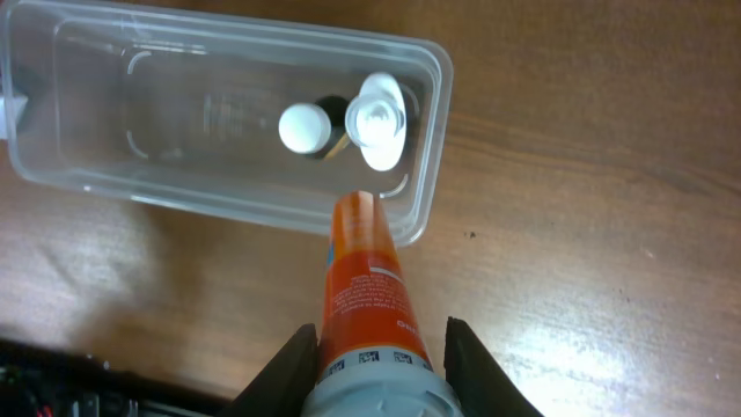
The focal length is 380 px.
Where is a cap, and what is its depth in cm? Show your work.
Pixel: (305, 125)
Endpoints: (279, 128), (330, 128)
Apparent size = 330 − 279 = 51 px
True size ≈ 3.2 cm
Distance = focal length × true size ÷ apparent size = 380 × 3.2 ÷ 51 = 23.8 cm
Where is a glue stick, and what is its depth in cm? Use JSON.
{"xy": [379, 381], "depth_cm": 7.2}
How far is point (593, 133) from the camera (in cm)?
31.8
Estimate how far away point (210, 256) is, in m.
0.390
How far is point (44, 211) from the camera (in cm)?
40.7
